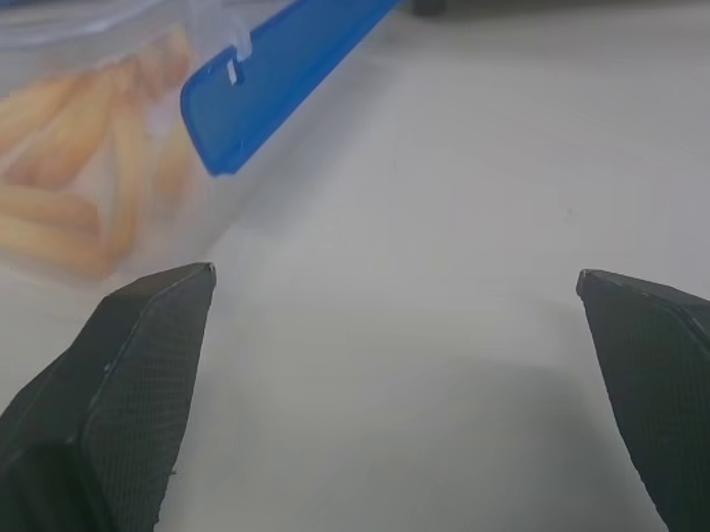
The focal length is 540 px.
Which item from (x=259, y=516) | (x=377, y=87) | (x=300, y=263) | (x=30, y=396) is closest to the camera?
(x=30, y=396)

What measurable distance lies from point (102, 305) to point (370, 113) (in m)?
0.136

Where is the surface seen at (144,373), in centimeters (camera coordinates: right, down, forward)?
(-2.7, 1.4, 7.0)

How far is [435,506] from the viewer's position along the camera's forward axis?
9.0 cm

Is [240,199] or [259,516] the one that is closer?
[259,516]

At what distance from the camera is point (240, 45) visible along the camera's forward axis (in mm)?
120

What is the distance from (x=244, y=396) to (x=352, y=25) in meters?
0.115

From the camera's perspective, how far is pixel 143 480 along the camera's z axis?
0.069 meters

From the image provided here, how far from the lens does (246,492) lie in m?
0.092

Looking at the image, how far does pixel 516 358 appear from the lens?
109 mm

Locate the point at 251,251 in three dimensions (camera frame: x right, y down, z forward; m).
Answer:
(-0.026, -0.004, 0.137)

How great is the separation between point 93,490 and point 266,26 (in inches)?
4.26

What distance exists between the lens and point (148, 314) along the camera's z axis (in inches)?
2.83

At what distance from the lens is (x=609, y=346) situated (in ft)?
0.297

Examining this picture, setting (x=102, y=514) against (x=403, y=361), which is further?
(x=403, y=361)

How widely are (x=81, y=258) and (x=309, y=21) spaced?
85 mm

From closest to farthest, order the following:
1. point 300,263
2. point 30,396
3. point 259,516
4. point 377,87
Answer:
point 30,396 < point 259,516 < point 300,263 < point 377,87

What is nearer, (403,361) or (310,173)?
(403,361)

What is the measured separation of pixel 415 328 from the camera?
116 mm

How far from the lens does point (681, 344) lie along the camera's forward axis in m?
0.071

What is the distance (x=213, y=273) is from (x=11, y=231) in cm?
6.6

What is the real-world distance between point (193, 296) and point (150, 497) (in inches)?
1.21

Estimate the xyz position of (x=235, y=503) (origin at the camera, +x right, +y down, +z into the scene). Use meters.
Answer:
(-0.020, 0.040, 0.091)
